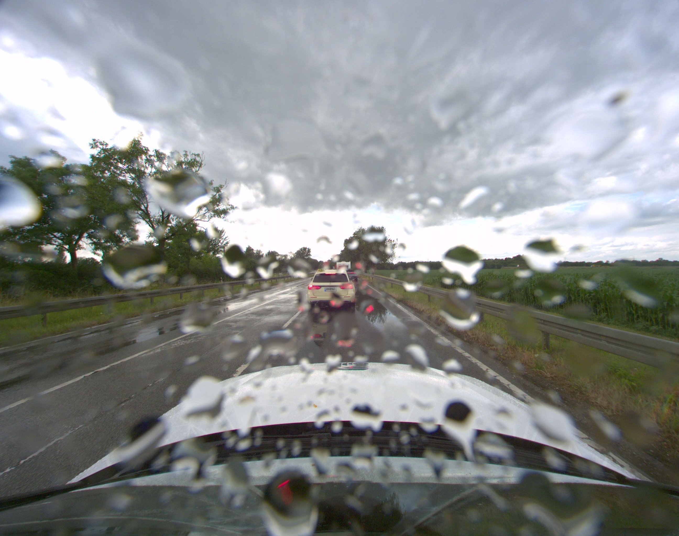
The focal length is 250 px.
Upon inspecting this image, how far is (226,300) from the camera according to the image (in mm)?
17745

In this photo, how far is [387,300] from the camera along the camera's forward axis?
11.4 meters

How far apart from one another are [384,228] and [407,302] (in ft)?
156

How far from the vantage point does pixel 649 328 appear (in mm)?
8553

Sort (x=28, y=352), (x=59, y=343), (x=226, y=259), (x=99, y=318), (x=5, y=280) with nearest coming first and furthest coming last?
(x=28, y=352) < (x=59, y=343) < (x=99, y=318) < (x=5, y=280) < (x=226, y=259)

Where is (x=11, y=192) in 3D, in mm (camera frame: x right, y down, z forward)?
(-24641, -5419, 18800)

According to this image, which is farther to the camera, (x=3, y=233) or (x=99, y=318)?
(x=3, y=233)

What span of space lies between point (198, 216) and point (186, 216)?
3891 mm

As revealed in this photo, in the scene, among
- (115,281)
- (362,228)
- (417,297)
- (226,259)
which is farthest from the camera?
(362,228)

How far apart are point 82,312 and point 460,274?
2560 centimetres

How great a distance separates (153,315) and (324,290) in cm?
636

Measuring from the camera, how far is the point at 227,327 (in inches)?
260

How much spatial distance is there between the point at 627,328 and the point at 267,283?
26.5m

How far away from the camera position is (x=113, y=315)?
854 centimetres

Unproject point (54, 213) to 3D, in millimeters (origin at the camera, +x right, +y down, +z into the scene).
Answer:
(-23016, -4148, 20187)

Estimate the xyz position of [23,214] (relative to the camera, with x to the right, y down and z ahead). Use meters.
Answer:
(-24.12, -3.88, 19.10)

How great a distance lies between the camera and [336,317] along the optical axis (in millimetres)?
8839

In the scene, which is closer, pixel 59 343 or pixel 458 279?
pixel 59 343

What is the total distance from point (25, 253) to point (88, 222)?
16.9ft

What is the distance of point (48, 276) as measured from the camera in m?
21.3

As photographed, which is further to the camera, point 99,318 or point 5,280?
point 5,280

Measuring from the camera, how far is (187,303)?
1217cm

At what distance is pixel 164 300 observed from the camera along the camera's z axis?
43.4ft
